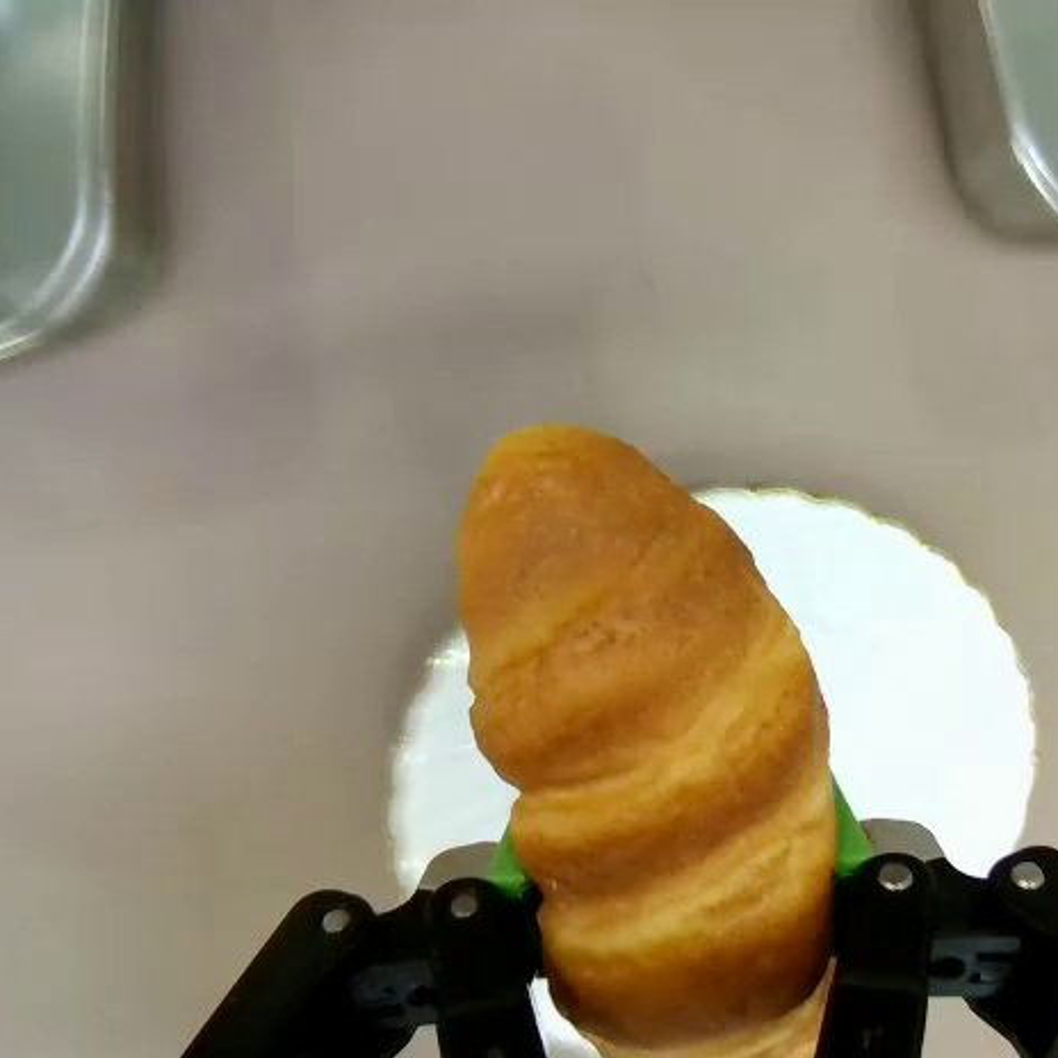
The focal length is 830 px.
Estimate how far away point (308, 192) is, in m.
0.22
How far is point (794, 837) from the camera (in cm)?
10.3
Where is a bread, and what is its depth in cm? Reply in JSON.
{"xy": [648, 705], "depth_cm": 9.9}
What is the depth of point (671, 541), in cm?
10.3
